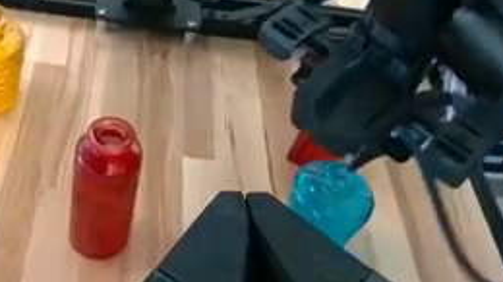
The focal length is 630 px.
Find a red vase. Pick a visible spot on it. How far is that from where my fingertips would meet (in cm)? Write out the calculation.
Where the fingertips would meet: pixel (251, 220), depth ≈ 11.0 cm
Red vase: pixel (109, 151), depth ≈ 45.7 cm
Ahead = object depth - fingertip depth = 45.7 - 11.0 = 34.7 cm
Right of the fingertips ≈ -7.1 cm
Down from the fingertips ≈ 1.0 cm
Total distance = √(ahead² + right² + down²) = √(34.7² + (-7.1)² + 1.0²) = 35.4 cm
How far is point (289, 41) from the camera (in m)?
0.462
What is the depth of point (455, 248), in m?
0.600
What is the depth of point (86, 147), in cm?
46.2
